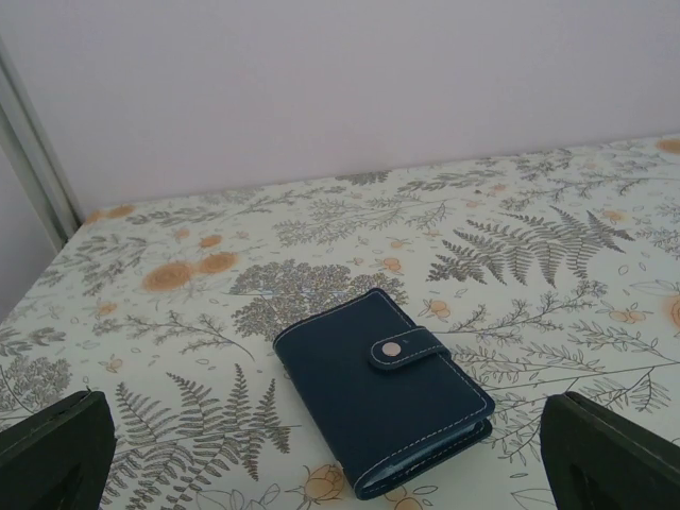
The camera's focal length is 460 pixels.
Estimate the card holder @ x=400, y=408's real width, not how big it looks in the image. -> approx. 7.8 centimeters
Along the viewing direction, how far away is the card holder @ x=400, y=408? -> approx. 21.6 centimeters
